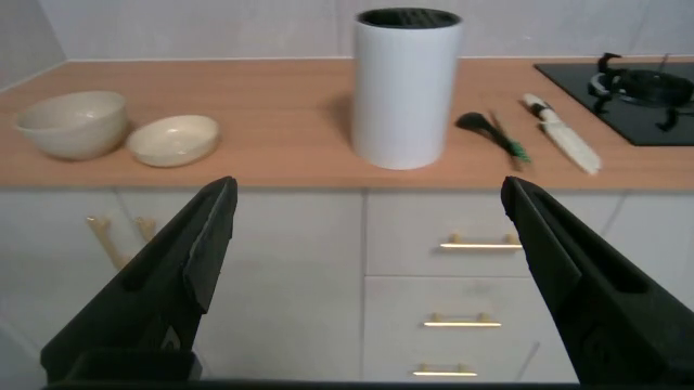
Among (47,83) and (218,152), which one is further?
(47,83)

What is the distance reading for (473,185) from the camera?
0.48m

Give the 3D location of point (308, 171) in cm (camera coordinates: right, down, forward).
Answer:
(-5.2, -3.1, 49.2)

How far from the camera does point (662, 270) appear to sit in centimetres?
60.3

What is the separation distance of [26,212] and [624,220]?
3.089ft

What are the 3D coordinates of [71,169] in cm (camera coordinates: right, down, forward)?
(-40.0, -3.5, 51.0)

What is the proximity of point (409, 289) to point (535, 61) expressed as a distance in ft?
2.16

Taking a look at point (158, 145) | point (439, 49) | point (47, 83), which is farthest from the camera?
point (47, 83)

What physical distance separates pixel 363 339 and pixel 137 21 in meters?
0.96

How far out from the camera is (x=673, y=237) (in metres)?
0.55

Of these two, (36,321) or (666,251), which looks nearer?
(666,251)

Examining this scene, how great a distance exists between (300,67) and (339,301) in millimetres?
556

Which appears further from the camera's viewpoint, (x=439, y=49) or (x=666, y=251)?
(x=666, y=251)

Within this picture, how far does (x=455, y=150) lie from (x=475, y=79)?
1.056 feet

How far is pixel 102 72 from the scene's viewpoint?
86.5 centimetres

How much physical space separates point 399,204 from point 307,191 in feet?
0.45

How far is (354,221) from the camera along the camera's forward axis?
1.798ft

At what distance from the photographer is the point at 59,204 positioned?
0.55 meters

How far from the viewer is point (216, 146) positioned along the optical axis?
55.0cm

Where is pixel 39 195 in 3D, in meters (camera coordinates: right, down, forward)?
(-0.472, 0.003, 0.540)

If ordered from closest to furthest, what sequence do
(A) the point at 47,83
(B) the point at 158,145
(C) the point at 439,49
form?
(C) the point at 439,49
(B) the point at 158,145
(A) the point at 47,83

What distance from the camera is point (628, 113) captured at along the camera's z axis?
25.06 inches

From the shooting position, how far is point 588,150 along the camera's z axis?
1.731 ft
